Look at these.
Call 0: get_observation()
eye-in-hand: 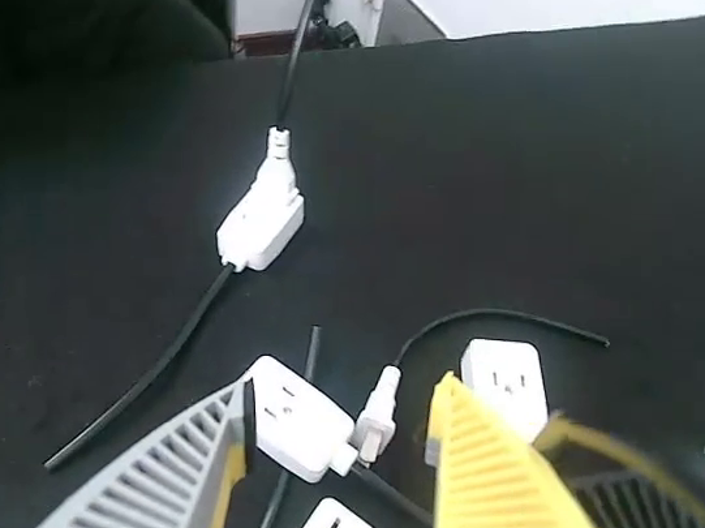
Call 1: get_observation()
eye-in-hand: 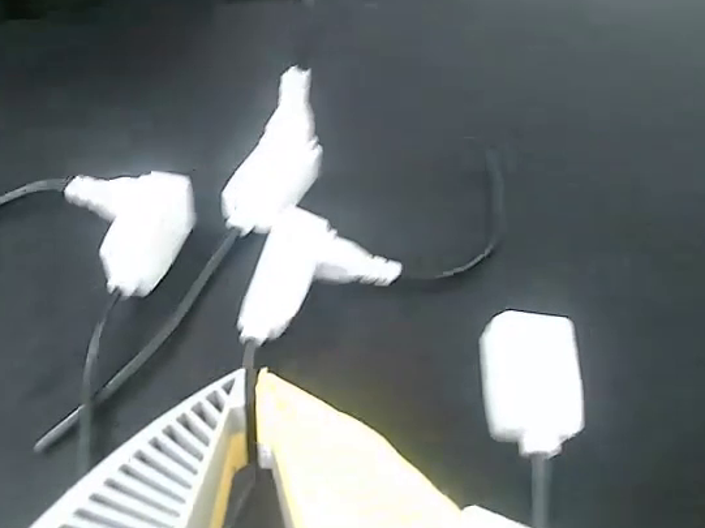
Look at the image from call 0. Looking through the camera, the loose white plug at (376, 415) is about 24 cm away.
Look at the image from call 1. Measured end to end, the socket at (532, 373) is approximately 6 cm.
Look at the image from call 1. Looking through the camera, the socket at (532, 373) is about 23 cm away.
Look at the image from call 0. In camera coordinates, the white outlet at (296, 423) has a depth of 24 cm.
